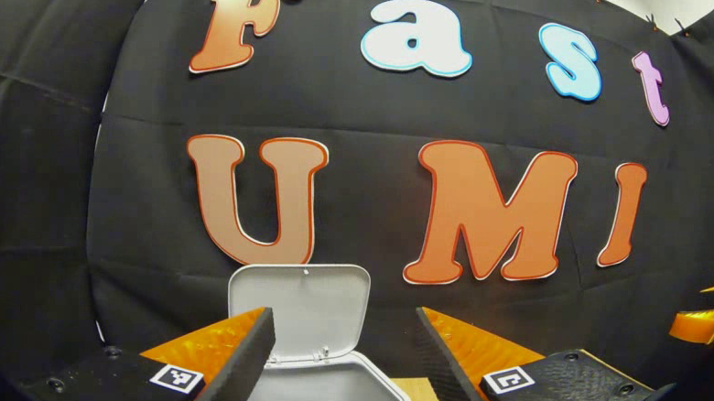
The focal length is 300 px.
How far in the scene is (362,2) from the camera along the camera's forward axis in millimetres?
549

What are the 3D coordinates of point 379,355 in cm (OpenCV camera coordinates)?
(5.9, 43.4, 62.6)

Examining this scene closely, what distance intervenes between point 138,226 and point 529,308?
3.214 ft

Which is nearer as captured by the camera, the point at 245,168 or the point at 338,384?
the point at 338,384

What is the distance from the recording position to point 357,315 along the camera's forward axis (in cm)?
44.7

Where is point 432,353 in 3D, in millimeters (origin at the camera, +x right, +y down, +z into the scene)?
(34, 78, 111)

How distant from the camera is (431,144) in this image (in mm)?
540

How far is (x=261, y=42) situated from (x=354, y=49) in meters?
0.225

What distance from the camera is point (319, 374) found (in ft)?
1.433

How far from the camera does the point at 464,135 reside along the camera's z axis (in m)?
0.540

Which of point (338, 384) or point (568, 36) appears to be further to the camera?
point (568, 36)

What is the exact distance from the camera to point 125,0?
459 mm

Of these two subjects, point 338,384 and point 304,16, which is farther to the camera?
point 304,16

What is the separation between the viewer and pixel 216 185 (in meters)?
0.583

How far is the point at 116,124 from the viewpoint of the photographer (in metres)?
0.542

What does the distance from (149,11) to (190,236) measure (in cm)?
79.1

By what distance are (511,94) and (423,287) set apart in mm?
502

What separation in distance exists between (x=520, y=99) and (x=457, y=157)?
22.0 cm

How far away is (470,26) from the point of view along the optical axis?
53.2cm

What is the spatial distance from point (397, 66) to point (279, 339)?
616 millimetres

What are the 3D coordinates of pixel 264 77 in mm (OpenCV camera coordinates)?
(-202, -302, 562)
